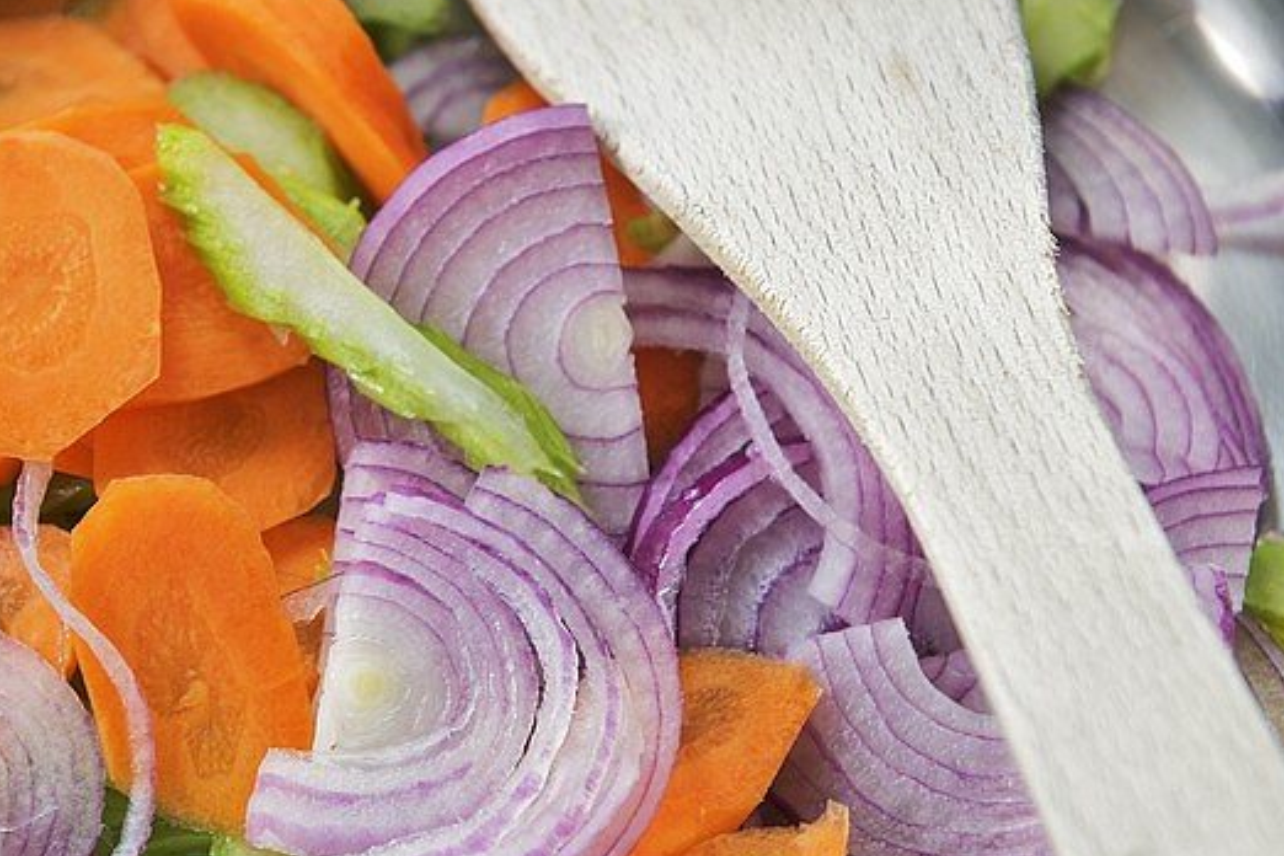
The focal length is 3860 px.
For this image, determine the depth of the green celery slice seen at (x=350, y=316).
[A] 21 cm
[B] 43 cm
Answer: [B] 43 cm
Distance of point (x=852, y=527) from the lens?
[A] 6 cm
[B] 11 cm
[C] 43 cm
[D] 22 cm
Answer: [C] 43 cm
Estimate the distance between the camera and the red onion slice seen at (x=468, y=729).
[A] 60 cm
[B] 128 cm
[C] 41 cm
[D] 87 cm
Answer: [C] 41 cm
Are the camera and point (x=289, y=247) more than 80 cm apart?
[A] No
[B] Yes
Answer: [A] No
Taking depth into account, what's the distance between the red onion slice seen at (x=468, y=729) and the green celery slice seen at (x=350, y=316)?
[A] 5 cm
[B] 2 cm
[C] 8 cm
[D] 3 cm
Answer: [A] 5 cm
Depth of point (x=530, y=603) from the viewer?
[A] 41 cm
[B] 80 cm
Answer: [A] 41 cm
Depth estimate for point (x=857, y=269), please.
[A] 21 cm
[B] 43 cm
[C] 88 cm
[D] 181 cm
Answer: [B] 43 cm
